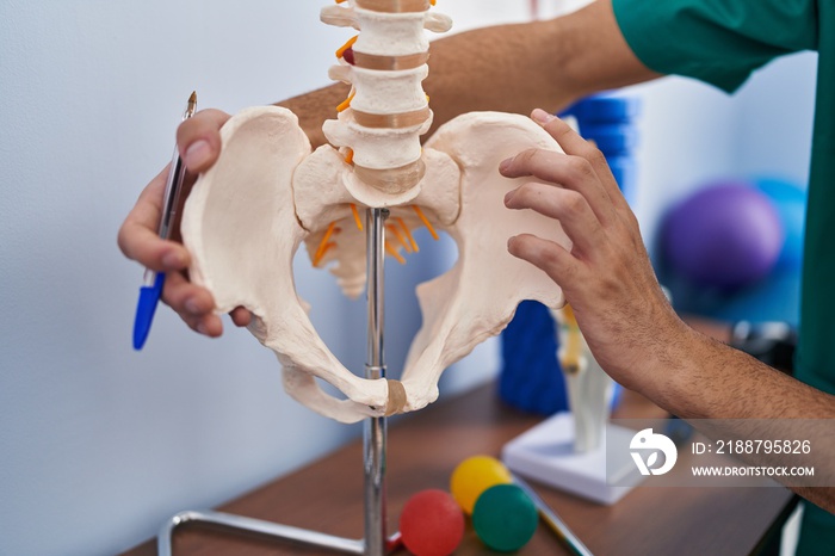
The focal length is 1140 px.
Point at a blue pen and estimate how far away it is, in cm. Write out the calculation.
Location: (165, 233)
Edge pixels: (138, 347), (193, 92)
Span in the image = sqrt((193 - 138)^2 + (347 - 92)^2) = 261 px
True span: about 15.7 cm
Depth = focal length * true span / span in the image = 1140 * 15.7 / 261 = 68.6 cm
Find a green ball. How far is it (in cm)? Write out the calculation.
Location: (505, 518)
Edge pixels: (494, 487), (517, 549)
Span in the image = sqrt((517 - 494)^2 + (549 - 487)^2) = 66 px
True span: about 5.1 cm
Depth = focal length * true span / span in the image = 1140 * 5.1 / 66 = 88.1 cm
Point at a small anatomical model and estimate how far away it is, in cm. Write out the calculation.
Location: (582, 383)
Edge pixels: (566, 306), (597, 446)
Span in the image = sqrt((597 - 566)^2 + (446 - 306)^2) = 143 px
True span: about 13.0 cm
Depth = focal length * true span / span in the image = 1140 * 13.0 / 143 = 103.6 cm
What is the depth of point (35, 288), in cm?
82.0
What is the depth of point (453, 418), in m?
1.144
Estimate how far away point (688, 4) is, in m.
0.983
